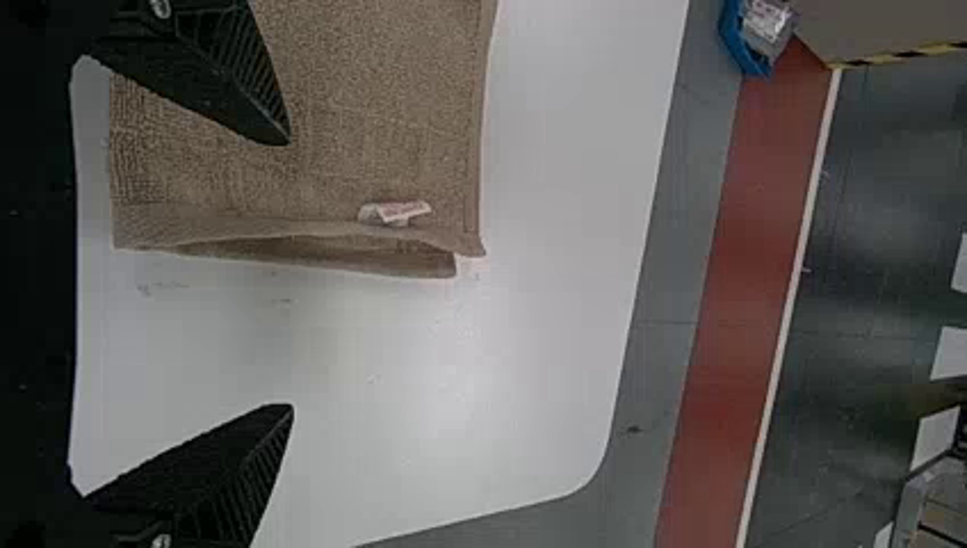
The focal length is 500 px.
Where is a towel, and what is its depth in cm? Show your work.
Location: (366, 126)
Edges: (110, 139), (480, 139)
Size in pixels = 480 − 110 = 370 px
Actual size ≈ 17.3 cm
Depth = focal length × actual size / size in pixels = 500 × 17.3 / 370 = 23.4 cm
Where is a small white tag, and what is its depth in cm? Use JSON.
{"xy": [395, 213], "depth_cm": 26.8}
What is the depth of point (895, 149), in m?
3.267
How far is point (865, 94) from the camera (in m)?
2.800
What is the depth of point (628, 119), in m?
0.363
